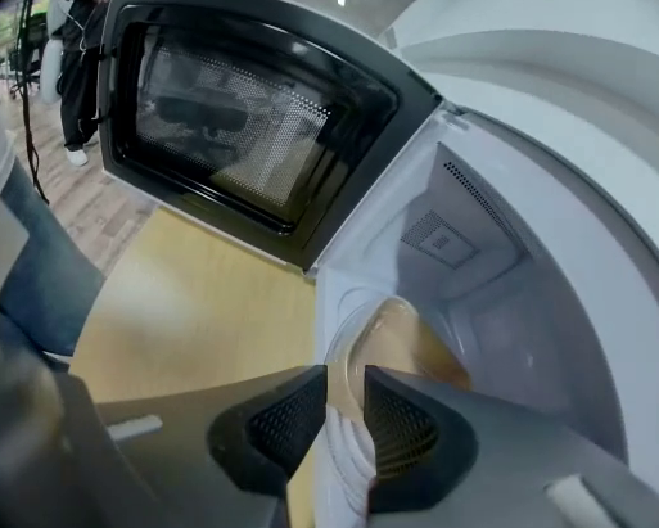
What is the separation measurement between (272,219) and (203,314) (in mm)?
130

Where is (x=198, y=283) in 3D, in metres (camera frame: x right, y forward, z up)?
(-0.149, 0.199, -0.020)

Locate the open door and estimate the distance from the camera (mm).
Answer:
(246, 118), 151 mm

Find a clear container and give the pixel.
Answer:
[388,330]

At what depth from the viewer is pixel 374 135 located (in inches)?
5.41

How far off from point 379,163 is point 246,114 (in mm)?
129

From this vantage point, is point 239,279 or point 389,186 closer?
point 389,186

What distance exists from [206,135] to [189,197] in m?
0.078

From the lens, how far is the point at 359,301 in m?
0.239

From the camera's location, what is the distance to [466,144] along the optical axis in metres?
0.095

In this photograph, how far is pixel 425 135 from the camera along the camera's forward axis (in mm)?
125

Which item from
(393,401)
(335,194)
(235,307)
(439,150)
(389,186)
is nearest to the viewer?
(393,401)

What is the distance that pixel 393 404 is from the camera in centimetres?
6.9

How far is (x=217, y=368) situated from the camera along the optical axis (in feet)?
0.546

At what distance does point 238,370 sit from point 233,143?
227mm

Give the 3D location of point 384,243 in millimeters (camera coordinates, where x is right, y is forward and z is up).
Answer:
(72, 245, 27)

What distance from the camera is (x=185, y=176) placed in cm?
19.6

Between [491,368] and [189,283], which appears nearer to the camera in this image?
[189,283]

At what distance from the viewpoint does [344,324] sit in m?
0.209
